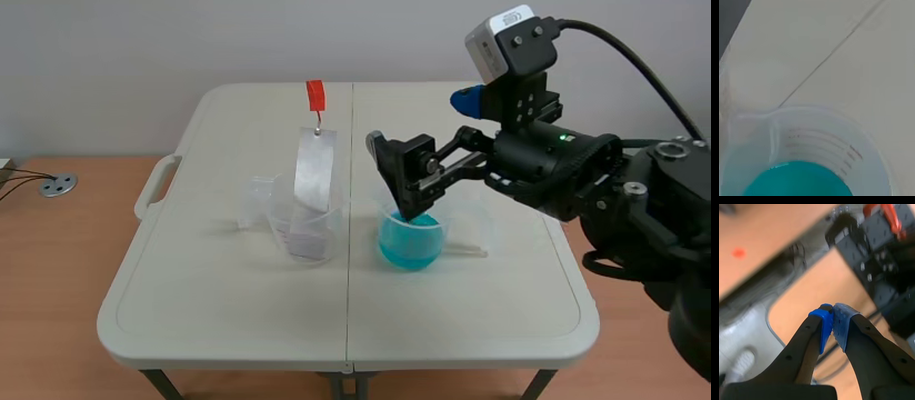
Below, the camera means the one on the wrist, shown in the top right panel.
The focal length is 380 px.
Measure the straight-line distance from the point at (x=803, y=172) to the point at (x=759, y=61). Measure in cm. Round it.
13 centimetres
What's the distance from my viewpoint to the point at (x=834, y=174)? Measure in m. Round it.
0.27 metres
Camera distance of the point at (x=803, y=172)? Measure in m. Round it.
0.27 metres
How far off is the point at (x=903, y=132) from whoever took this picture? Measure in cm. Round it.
33 centimetres
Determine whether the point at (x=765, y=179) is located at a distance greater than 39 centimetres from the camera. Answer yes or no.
no
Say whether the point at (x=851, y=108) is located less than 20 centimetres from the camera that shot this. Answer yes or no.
no
